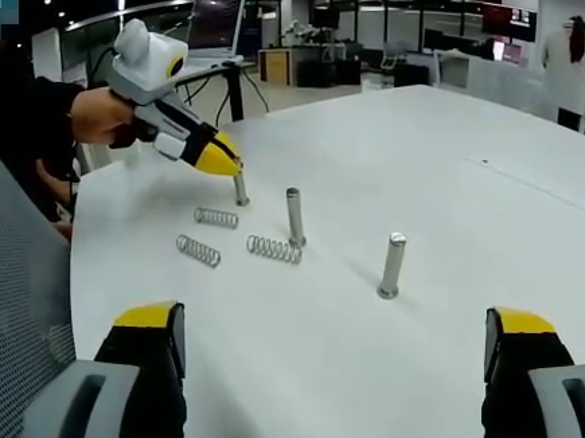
Seen from the camera, the spot at (277, 88) lies at a depth of 4.65 meters.
Comparing the spot at (210, 358) with the spot at (287, 65), the object at greater depth is the spot at (287, 65).
The real-world distance between the spot at (301, 42) and the spot at (308, 237) is approximately 5.38 meters.
As for the spot at (301, 42) and the spot at (308, 237), the farther away is the spot at (301, 42).
